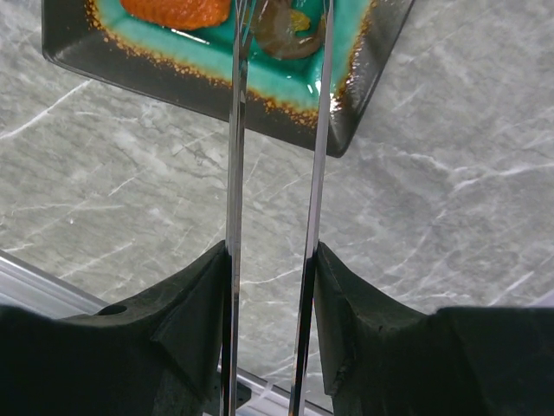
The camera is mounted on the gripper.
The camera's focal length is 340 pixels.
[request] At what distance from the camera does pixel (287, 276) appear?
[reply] I'd estimate 33.9 cm.
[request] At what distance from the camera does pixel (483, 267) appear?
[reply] Roughly 33.8 cm from the viewpoint.
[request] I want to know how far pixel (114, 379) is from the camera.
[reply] 5.5 cm or so.
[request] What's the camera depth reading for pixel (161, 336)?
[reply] Pixel (161, 336) sits about 6.5 cm away.
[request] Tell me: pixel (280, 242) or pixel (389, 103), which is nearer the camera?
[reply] Pixel (389, 103) is in front.
